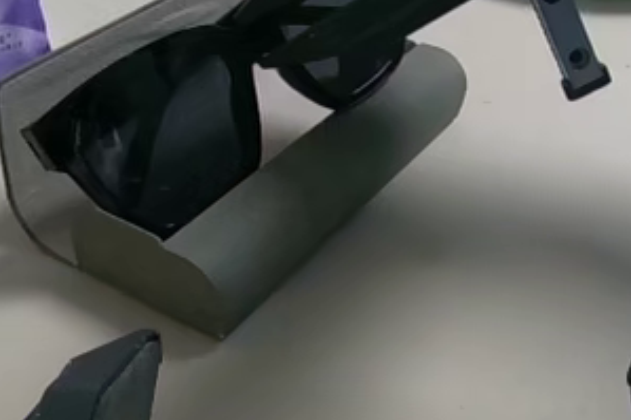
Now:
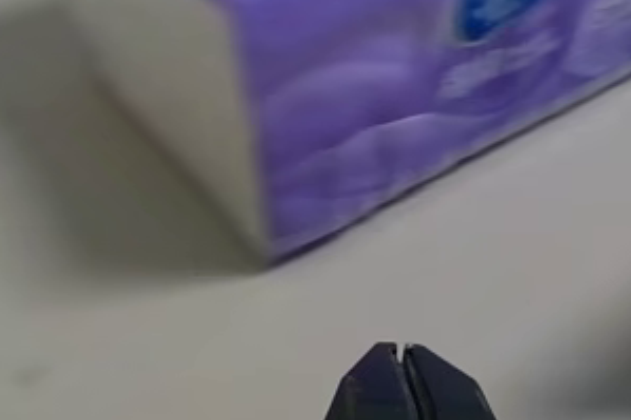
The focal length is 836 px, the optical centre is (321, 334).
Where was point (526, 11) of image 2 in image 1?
out of view
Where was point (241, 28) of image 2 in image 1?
out of view
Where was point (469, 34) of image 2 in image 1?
out of view
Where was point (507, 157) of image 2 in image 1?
out of view
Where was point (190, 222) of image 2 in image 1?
out of view
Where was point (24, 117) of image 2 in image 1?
out of view
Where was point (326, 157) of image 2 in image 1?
out of view
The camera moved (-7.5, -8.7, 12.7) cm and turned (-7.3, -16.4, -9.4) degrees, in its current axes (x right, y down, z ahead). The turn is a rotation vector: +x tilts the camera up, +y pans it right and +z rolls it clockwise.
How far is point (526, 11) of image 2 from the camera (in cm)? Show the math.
In image 1: out of view, so can't triangulate
Depth by eye ≈ 16.6 cm
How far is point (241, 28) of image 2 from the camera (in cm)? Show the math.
In image 1: out of view, so can't triangulate
Depth by eye ≈ 13.0 cm
